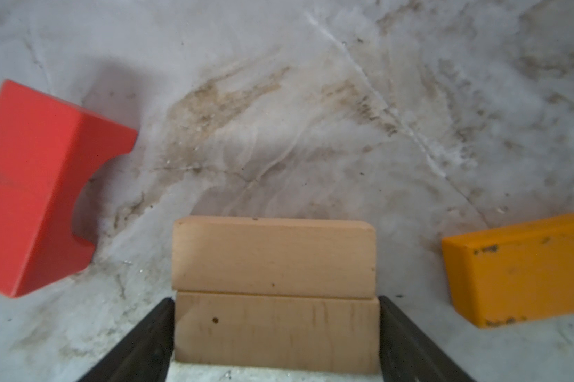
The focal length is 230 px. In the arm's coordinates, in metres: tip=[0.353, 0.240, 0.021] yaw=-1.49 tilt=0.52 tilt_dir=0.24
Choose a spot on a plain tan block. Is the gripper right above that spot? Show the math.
Plain tan block: pixel (232, 329)
Going straight down, the gripper lands at: (272, 309)
Error right in the picture ≈ -0.013 m
Error up in the picture ≈ -0.002 m
Picture right, in the arm's axes = (cos(yaw), sin(yaw)) = (cos(-1.49), sin(-1.49)) = (0.081, -0.997)
Picture up, in the arm's axes = (-sin(yaw), cos(yaw)) = (0.997, 0.081)
Move = error right × picture right + error up × picture up = -0.013 × (0.081, -0.997) + (-0.002) × (0.997, 0.081) = (-0.003, 0.013) m
New position = tip + move = (0.353, 0.240) + (-0.003, 0.013) = (0.350, 0.253) m
Distance to move = √((-0.003)² + 0.013²) = 0.013 m
Lined up (within 0.02 m)? 0.013 < 0.02, so yes
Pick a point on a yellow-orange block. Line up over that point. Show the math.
Yellow-orange block: pixel (534, 270)
Going straight down, the gripper lands at: (272, 309)
Error right in the picture ≈ 0.093 m
Error up in the picture ≈ 0.020 m
Picture right, in the arm's axes = (cos(yaw), sin(yaw)) = (cos(-1.49), sin(-1.49)) = (0.081, -0.997)
Picture up, in the arm's axes = (-sin(yaw), cos(yaw)) = (0.997, 0.081)
Move = error right × picture right + error up × picture up = 0.093 × (0.081, -0.997) + 0.020 × (0.997, 0.081) = (0.027, -0.091) m
New position = tip + move = (0.353, 0.240) + (0.027, -0.091) = (0.380, 0.149) m
Distance to move = √(0.027² + (-0.091)²) = 0.095 m
Lined up before moving (within 0.02 m)? 0.095 ≥ 0.02, so no
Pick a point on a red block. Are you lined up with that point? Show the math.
Red block: pixel (47, 144)
Going straight down, the gripper lands at: (272, 309)
Error right in the picture ≈ -0.068 m
Error up in the picture ≈ 0.059 m
Picture right, in the arm's axes = (cos(yaw), sin(yaw)) = (cos(-1.49), sin(-1.49)) = (0.081, -0.997)
Picture up, in the arm's axes = (-sin(yaw), cos(yaw)) = (0.997, 0.081)
Move = error right × picture right + error up × picture up = -0.068 × (0.081, -0.997) + 0.059 × (0.997, 0.081) = (0.053, 0.073) m
New position = tip + move = (0.353, 0.240) + (0.053, 0.073) = (0.406, 0.313) m
Distance to move = √(0.053² + 0.073²) = 0.090 m
Lined up (within 0.02 m)? 0.090 ≥ 0.02, so no
